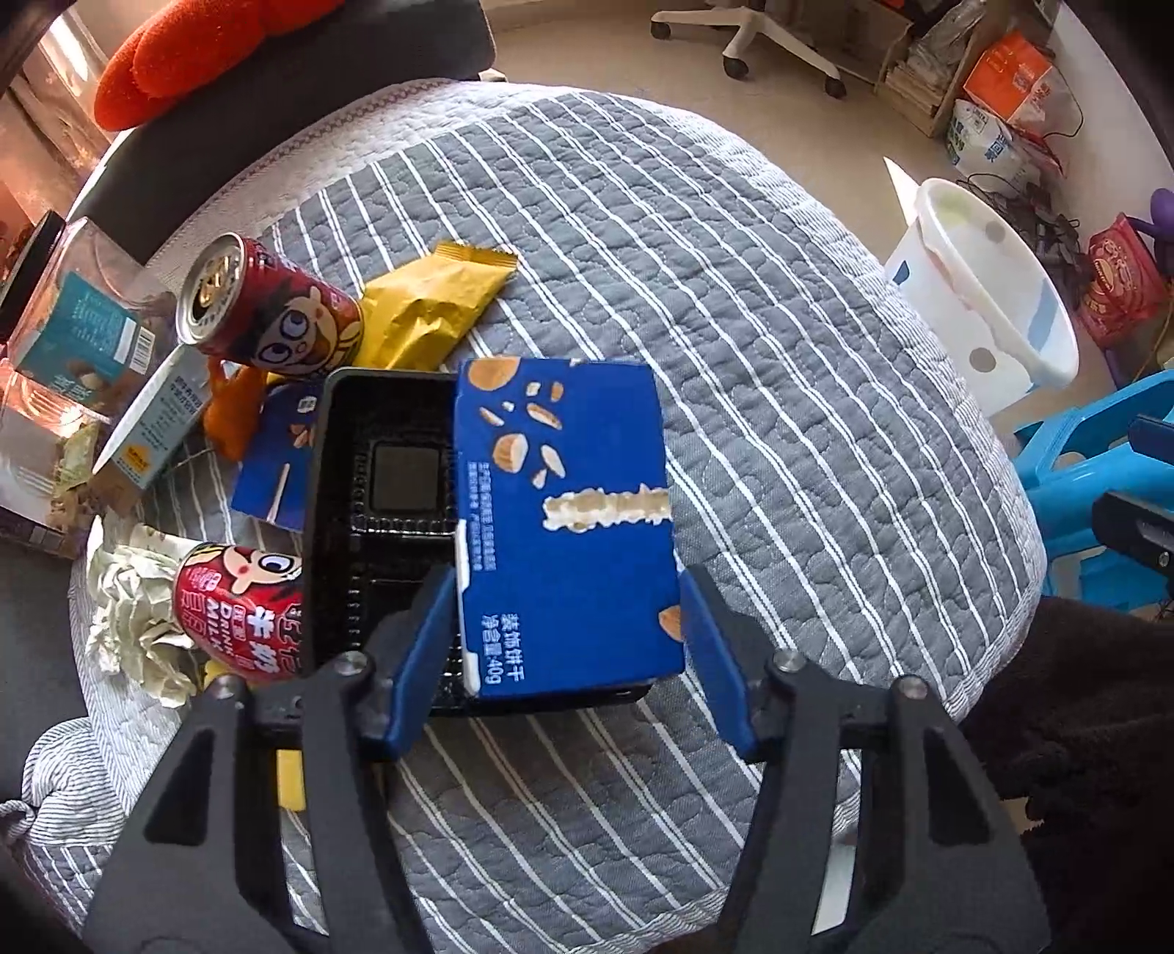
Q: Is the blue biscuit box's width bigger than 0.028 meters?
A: yes
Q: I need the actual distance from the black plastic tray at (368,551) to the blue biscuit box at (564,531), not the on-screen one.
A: 0.077 meters
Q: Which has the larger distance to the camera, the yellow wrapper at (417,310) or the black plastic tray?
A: the yellow wrapper
